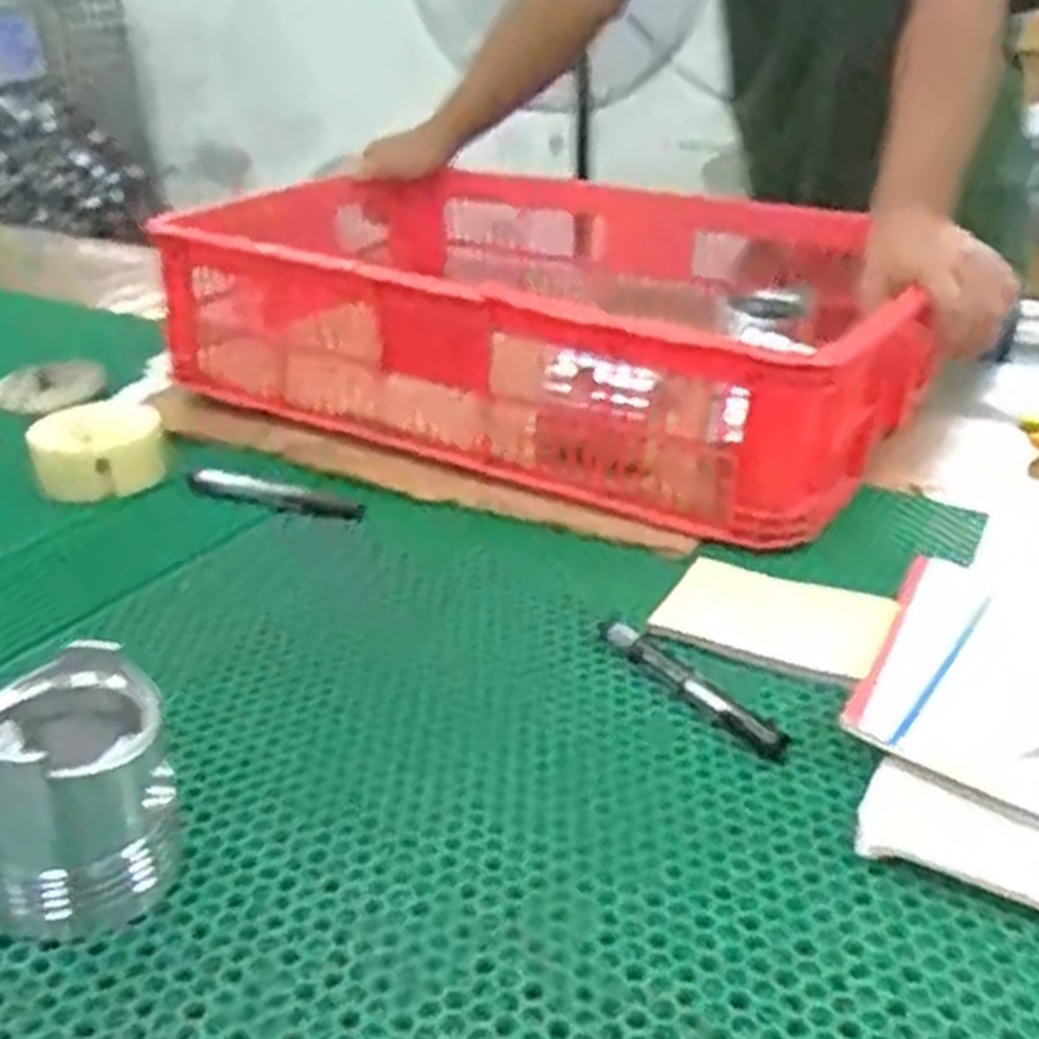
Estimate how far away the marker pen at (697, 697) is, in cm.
66.1
